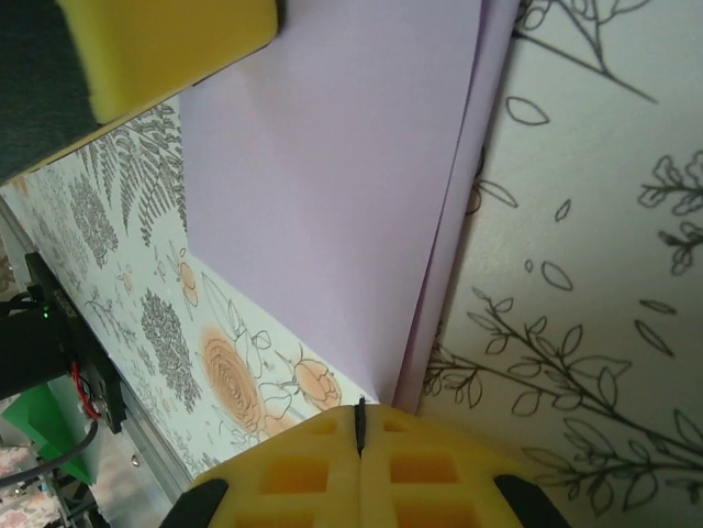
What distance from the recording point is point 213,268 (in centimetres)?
14.2

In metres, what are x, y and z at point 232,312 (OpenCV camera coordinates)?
(-0.041, 0.016, 0.142)

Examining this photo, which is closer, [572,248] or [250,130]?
[572,248]

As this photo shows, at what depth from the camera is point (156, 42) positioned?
6.7 centimetres

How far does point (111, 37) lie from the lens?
6.3cm

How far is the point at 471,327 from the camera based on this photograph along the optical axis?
2.97 inches

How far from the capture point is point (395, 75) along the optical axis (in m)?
0.07

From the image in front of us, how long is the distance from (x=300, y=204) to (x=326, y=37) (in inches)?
1.39

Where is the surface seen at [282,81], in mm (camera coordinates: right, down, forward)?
(-15, -39, 91)

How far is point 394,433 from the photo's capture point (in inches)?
2.98

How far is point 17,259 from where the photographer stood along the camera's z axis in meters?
0.51

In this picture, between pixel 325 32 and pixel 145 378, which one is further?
pixel 145 378

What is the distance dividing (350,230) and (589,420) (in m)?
0.05

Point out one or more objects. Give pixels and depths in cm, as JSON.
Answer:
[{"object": "paper", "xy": [330, 186], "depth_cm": 9.0}]

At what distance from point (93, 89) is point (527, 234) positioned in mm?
69

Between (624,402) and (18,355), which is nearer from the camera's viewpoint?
(624,402)

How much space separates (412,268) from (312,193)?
0.03m

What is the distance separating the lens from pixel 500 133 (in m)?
0.06
